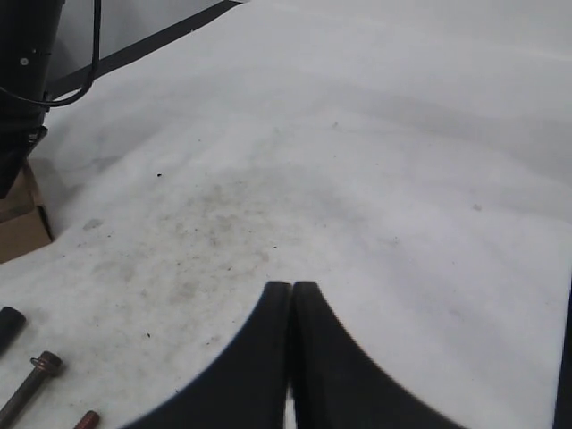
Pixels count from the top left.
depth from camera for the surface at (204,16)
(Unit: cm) The depth is 80.0cm.
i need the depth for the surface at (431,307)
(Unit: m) It's 0.321m away.
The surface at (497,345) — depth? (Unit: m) Looks like 0.298m.
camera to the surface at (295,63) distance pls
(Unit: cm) Depth: 64.1cm.
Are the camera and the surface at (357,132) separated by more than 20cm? Yes.
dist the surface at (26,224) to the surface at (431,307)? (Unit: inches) It comes to 12.6in.
